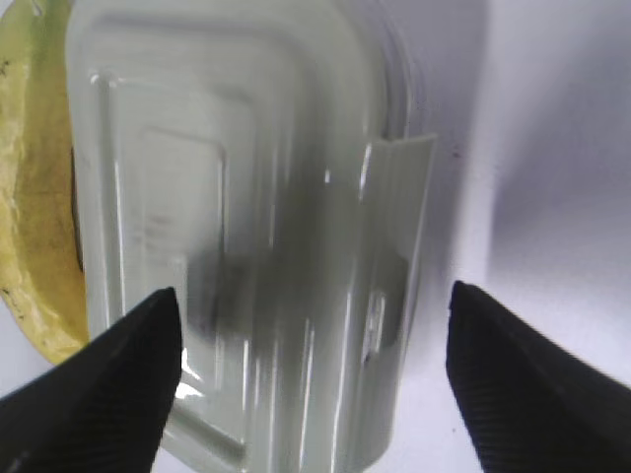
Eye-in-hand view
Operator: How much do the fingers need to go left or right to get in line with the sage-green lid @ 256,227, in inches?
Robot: left 0.5
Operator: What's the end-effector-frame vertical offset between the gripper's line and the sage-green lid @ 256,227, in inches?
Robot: up 1.0
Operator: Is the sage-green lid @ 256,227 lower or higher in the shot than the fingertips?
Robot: higher
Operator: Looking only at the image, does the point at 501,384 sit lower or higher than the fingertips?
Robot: lower
